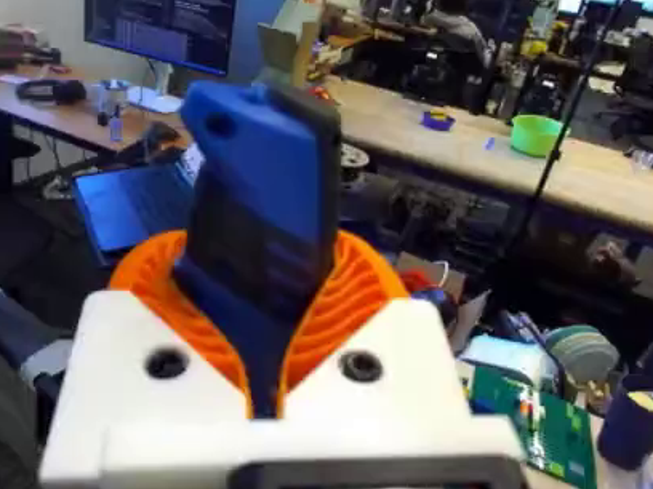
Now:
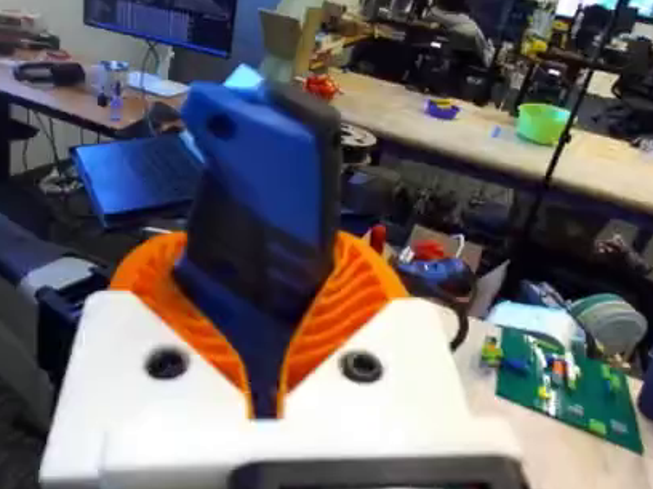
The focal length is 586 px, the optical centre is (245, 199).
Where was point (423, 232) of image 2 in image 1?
[409, 258]
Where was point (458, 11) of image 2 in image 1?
[458, 13]
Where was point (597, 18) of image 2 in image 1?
[599, 15]
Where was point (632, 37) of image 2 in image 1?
[635, 33]
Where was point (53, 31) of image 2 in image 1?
[55, 44]
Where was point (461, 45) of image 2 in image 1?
[460, 47]
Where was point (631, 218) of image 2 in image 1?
[621, 232]
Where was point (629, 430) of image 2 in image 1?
[586, 472]
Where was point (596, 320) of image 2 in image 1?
[568, 353]
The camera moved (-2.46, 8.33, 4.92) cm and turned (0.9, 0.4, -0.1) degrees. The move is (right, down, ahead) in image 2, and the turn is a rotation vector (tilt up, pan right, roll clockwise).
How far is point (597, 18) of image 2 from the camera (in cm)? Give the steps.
Match in image 1: (599, 15)
Lens distortion: small
With the camera's turn undone = (599, 15) rotated by (-0.9, -0.4, 0.1) degrees = (592, 26)
Disparity in y = 26 - 18 = 8 px, too small to triangulate
Estimated depth ≈ 571.6 cm
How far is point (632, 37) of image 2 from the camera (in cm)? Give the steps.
Match in image 1: (635, 33)
Lens distortion: small
With the camera's turn undone = (635, 33) rotated by (-0.9, -0.4, 0.1) degrees = (628, 44)
Disparity in y = 44 - 37 = 7 px, too small to triangulate
Estimated depth ≈ 622.6 cm
